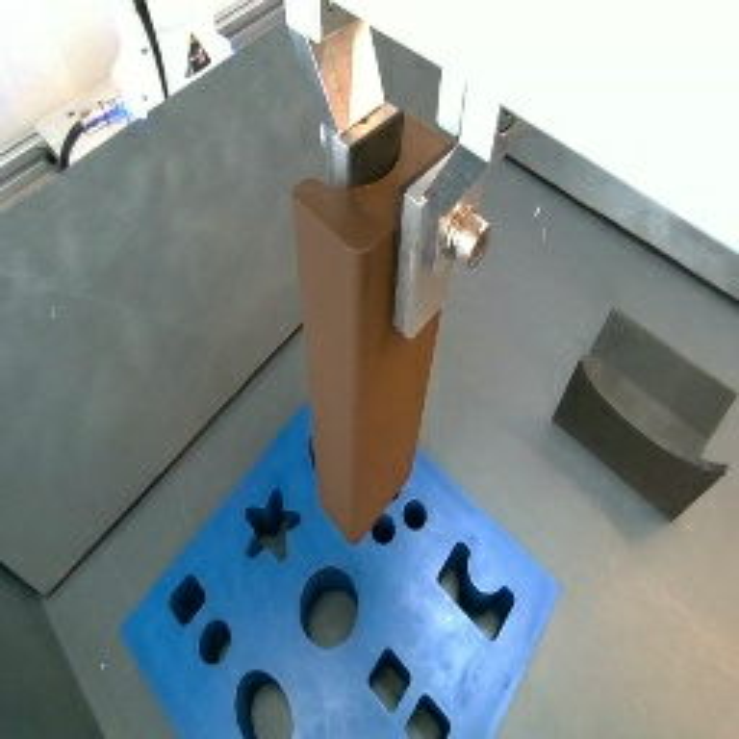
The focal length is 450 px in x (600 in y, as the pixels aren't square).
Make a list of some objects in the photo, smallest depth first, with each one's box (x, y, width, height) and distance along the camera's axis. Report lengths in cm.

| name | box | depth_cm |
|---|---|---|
| blue board with holes | [124, 410, 433, 329] | 32.0 |
| dark gray curved block | [554, 312, 182, 208] | 44.4 |

